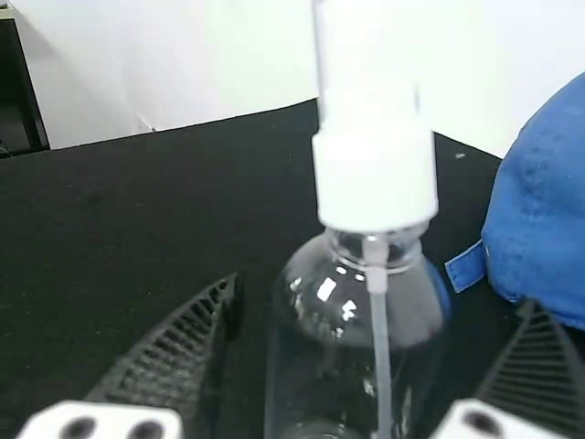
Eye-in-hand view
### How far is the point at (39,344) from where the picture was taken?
Around 7.6 inches.

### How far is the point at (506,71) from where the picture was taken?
Around 15.1 inches.

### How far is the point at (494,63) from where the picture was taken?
Around 15.3 inches.

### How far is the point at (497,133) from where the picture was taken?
Around 16.2 inches.

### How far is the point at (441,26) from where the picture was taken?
Around 16.5 inches.

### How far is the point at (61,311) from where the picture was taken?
Around 8.2 inches.

